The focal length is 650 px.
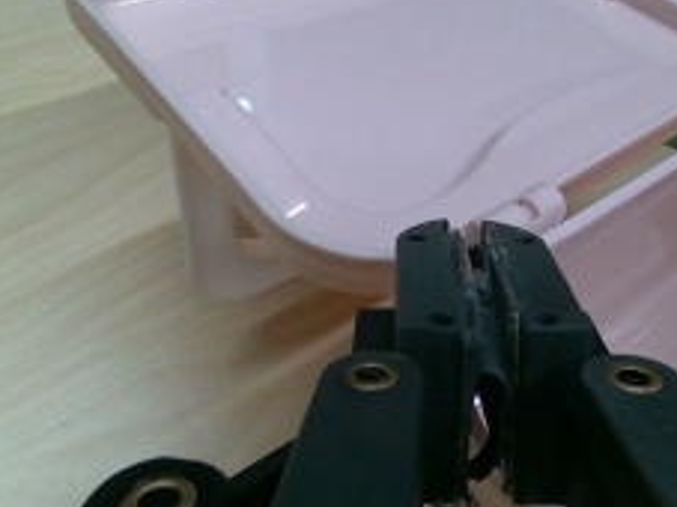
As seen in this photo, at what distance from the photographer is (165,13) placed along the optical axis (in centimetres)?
20.4

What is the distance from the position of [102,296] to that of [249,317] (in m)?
0.052

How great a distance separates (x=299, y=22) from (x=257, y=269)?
83 mm

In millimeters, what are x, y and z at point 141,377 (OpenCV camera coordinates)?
(-65, 42, 226)

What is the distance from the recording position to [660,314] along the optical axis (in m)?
0.263

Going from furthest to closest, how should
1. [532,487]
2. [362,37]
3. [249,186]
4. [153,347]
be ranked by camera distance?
[153,347], [362,37], [249,186], [532,487]

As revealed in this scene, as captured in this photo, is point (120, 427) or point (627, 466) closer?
point (627, 466)

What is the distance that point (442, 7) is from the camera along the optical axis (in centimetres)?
22.9

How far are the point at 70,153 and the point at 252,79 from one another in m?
0.122

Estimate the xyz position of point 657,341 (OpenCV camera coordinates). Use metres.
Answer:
(0.133, 0.037, 0.256)

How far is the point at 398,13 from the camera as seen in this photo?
0.223m

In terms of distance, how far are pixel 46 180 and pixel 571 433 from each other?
0.247 meters

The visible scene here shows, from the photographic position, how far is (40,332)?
0.231m

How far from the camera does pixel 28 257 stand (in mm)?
248

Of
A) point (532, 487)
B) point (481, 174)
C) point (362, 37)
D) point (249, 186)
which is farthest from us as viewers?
point (362, 37)

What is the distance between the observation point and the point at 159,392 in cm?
22.4

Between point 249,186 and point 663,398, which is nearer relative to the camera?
point 663,398

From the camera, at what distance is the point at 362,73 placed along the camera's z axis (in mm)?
199

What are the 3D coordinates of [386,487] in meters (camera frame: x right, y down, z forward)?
(0.004, 0.020, 0.056)

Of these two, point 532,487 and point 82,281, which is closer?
point 532,487

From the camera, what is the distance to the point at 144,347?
0.764 ft

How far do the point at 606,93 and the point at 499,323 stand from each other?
12.9 centimetres

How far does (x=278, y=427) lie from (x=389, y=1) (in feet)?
0.503
